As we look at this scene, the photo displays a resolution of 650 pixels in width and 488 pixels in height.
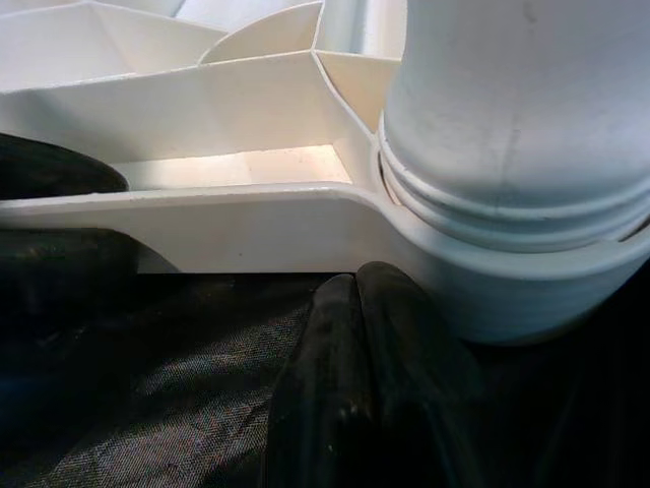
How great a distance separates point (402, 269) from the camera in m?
0.083

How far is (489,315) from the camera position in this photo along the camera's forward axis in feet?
0.264

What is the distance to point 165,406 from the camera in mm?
95

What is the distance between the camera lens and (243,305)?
10.7 centimetres

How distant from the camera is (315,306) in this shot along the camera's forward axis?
7.4 cm

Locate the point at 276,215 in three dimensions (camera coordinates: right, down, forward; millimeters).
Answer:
(-10, -5, 83)

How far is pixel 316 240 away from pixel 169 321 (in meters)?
0.048

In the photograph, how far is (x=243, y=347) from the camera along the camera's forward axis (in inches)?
3.87

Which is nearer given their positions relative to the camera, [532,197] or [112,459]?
[532,197]

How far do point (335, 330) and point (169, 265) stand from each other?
5.9cm

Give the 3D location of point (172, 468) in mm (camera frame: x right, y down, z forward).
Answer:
(-32, 48, 86)

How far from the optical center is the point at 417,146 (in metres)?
0.066

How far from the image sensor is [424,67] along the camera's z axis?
0.062 m

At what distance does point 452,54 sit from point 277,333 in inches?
2.73

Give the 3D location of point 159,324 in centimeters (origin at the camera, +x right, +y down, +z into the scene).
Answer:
(-4.3, 2.2, 10.7)

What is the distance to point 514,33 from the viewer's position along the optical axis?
0.051 meters

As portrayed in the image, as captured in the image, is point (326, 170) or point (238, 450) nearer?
point (238, 450)

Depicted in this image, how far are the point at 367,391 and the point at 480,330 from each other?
38mm

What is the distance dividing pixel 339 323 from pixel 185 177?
10.2 centimetres

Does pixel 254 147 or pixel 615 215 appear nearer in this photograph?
pixel 615 215

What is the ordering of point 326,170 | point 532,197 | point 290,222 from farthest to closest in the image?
point 326,170
point 290,222
point 532,197

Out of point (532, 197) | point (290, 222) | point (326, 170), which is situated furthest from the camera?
point (326, 170)

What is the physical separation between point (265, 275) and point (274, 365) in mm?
26
